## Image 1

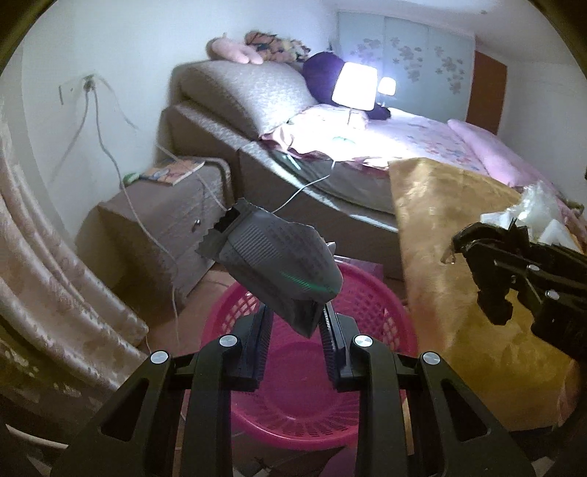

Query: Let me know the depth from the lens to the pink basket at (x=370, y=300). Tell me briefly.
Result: Looks like 0.246 m.
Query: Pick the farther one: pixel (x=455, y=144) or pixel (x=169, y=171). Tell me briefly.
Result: Farther: pixel (x=455, y=144)
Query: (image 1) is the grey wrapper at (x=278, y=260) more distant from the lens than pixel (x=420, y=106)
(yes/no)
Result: no
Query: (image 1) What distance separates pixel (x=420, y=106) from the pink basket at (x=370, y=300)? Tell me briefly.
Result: I get 3.746 m.
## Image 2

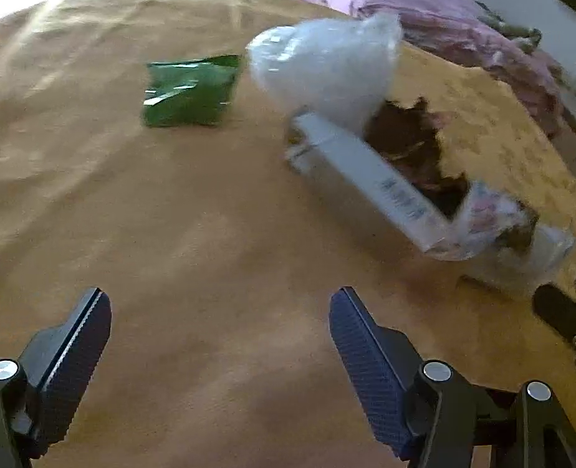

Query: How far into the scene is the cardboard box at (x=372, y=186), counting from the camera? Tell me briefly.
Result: Roughly 0.184 m from the viewpoint.
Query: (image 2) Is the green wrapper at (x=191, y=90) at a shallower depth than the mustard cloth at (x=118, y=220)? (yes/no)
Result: no
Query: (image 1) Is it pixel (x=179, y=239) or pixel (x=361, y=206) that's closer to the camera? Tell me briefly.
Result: I'd say pixel (x=179, y=239).
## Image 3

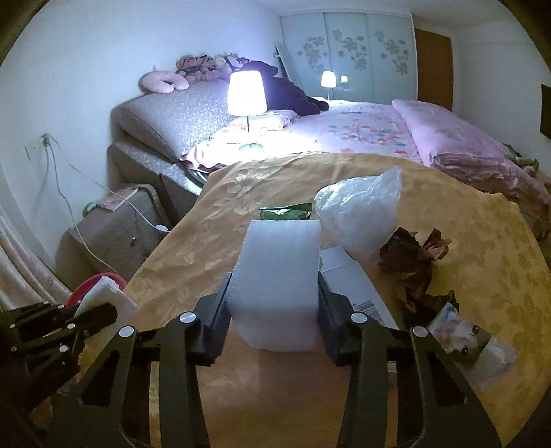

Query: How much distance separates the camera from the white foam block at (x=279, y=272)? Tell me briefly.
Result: Its depth is about 0.101 m.
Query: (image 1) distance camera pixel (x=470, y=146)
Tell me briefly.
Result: 1.087 m, roughly.
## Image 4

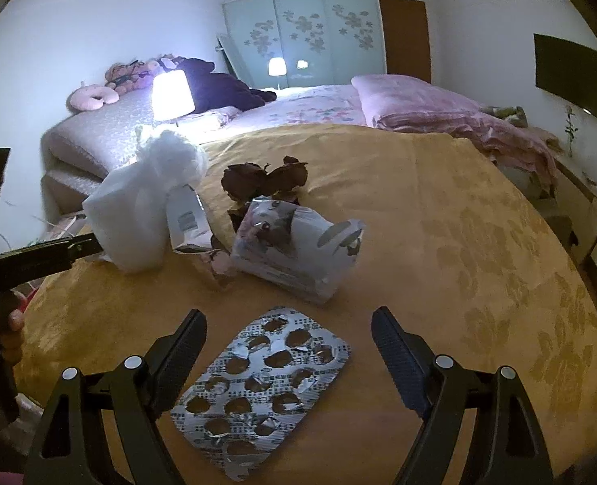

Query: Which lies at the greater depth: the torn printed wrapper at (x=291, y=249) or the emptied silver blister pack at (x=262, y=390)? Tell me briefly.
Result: The torn printed wrapper sits farther back.
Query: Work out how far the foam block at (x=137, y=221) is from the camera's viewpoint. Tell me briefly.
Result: Looks like 0.153 m.
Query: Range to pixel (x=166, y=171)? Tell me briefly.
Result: Maybe 0.198 m.
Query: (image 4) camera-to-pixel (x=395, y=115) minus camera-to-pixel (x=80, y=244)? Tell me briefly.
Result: 0.515 m farther.
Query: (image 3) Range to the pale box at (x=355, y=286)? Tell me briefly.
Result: I'd say 0.139 m.
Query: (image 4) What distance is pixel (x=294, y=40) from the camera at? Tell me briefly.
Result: Its depth is about 2.653 m.
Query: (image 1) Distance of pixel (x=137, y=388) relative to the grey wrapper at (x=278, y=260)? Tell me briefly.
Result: Approximately 0.068 m.
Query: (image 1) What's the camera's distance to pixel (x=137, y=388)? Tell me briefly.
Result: 0.047 m or so.
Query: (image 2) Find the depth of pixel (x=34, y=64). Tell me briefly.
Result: The camera is 0.203 m from pixel (x=34, y=64).
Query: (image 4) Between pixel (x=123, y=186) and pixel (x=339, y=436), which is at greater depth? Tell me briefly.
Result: Pixel (x=123, y=186) lies farther out.
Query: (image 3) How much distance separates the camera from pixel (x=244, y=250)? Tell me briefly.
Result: Roughly 0.114 m from the viewpoint.
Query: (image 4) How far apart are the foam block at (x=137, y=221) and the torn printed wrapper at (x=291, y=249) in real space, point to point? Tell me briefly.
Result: I get 0.116 m.
